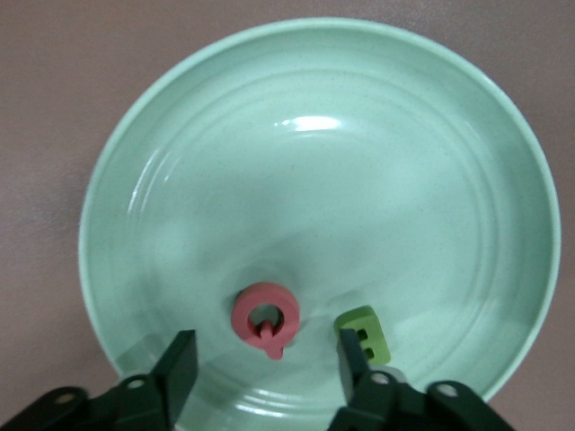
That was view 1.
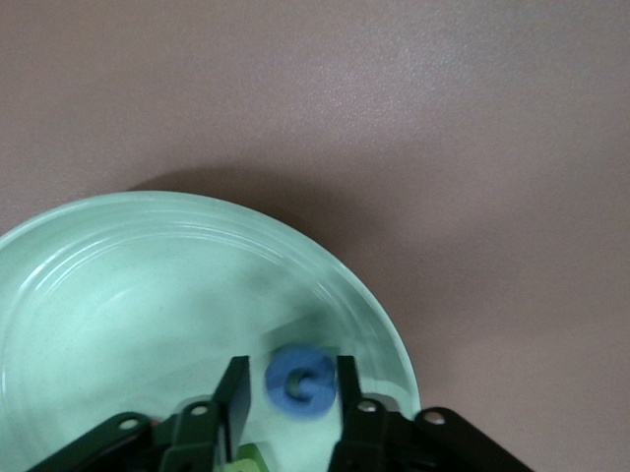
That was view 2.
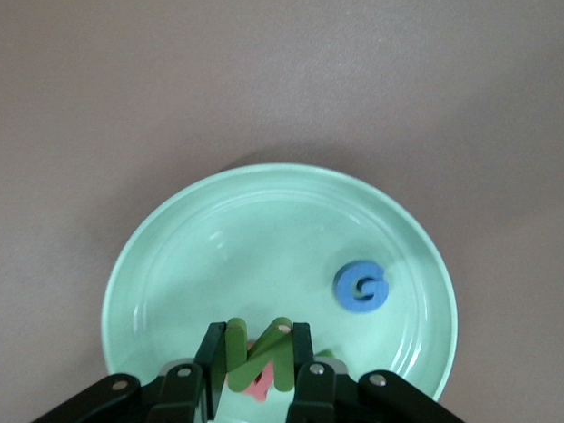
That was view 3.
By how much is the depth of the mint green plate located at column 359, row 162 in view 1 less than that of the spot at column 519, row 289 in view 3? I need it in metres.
0.062 m
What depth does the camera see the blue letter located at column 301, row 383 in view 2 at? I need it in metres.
about 0.152 m
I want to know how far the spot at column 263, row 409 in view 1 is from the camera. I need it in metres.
about 0.179 m
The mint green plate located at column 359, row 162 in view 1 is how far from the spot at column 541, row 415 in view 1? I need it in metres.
about 0.180 m
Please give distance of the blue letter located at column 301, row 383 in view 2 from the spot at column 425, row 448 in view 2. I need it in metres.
about 0.061 m
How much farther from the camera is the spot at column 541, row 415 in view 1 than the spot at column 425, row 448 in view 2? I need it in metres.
0.093 m
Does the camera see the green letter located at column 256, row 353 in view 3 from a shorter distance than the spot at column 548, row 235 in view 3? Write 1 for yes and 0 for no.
1
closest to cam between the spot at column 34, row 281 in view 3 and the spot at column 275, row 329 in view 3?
the spot at column 275, row 329 in view 3
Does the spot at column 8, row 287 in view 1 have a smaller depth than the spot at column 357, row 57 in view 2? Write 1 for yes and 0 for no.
0
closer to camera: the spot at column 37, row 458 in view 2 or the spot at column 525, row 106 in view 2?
the spot at column 525, row 106 in view 2
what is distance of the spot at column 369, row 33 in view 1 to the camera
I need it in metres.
about 0.123 m
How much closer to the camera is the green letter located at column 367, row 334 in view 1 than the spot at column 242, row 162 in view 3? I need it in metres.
0.032 m
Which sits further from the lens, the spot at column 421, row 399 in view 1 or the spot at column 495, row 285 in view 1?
the spot at column 495, row 285 in view 1
